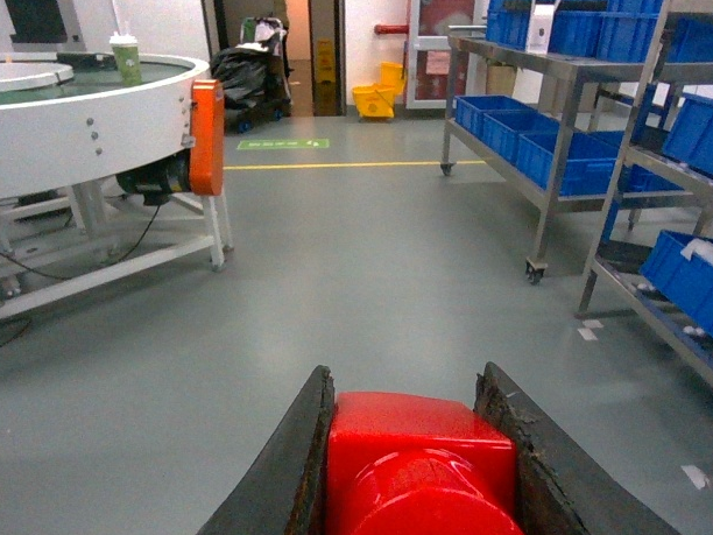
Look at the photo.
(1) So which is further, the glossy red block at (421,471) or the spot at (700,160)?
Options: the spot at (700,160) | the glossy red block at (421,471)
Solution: the spot at (700,160)
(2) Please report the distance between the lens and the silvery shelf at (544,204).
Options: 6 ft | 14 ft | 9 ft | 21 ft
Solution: 6 ft
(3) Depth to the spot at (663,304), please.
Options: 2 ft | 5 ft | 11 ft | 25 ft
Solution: 5 ft
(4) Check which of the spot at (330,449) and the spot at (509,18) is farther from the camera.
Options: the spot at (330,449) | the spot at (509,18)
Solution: the spot at (509,18)
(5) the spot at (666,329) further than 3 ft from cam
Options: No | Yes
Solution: Yes
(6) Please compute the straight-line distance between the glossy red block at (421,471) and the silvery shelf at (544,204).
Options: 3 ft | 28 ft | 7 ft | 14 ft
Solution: 7 ft
